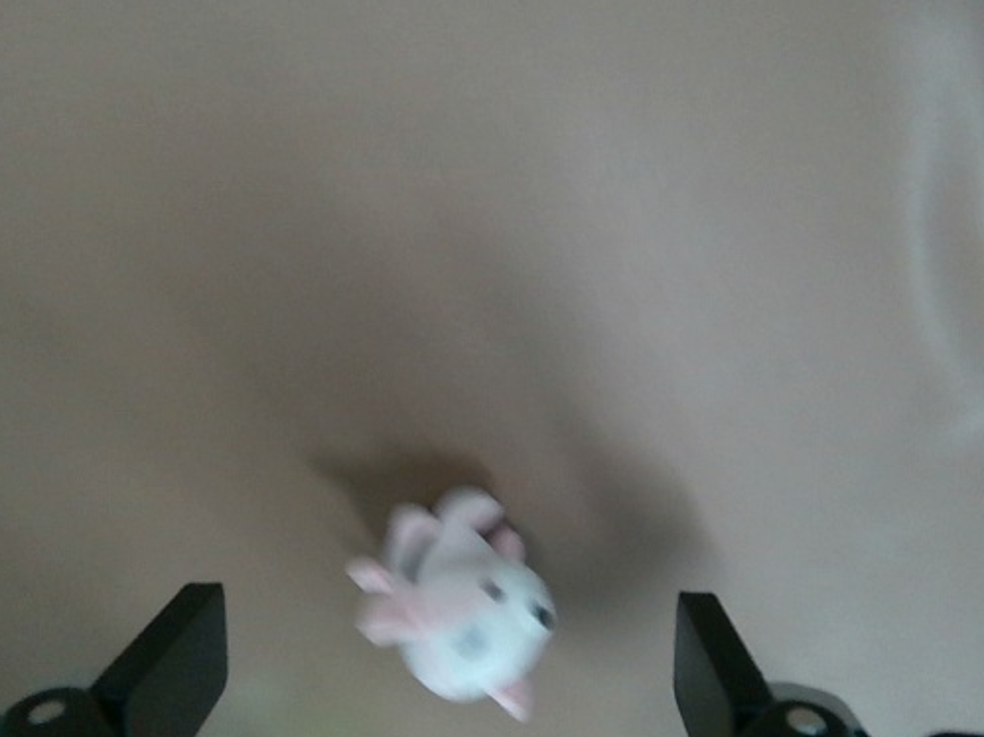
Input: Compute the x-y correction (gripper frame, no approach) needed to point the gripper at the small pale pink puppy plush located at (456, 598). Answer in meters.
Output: 0.020 left, 0.145 down
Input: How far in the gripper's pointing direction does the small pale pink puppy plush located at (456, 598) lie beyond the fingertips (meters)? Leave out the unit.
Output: 0.362
